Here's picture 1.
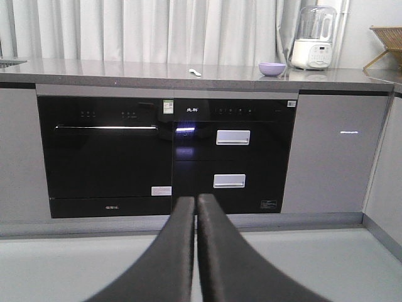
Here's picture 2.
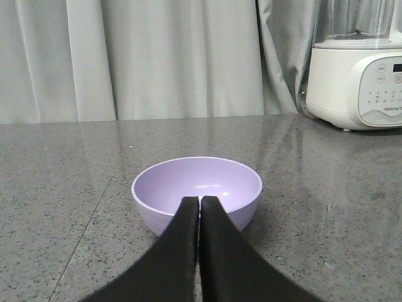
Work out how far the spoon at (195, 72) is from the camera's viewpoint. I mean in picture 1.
Around 1.5 m.
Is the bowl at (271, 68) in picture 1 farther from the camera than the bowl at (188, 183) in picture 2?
Yes.
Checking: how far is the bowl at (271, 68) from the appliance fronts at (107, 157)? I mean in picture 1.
Around 0.9 m.
